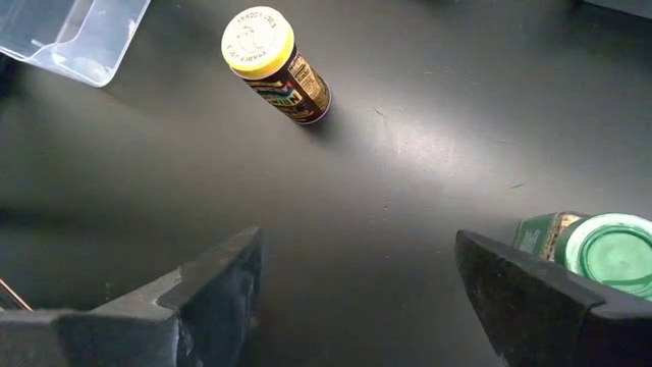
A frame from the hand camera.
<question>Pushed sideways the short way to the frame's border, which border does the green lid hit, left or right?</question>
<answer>right</answer>
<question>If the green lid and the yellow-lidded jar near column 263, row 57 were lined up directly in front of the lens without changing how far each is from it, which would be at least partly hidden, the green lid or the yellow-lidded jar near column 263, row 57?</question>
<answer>the yellow-lidded jar</answer>
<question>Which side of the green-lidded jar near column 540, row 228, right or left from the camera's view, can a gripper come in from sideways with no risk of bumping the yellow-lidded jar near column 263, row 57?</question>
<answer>right</answer>
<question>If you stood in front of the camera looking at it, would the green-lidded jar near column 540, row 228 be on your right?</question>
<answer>no</answer>
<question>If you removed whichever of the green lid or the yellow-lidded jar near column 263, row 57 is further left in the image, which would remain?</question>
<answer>the green lid</answer>
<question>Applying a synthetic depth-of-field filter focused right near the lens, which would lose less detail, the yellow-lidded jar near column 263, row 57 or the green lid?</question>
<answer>the green lid</answer>
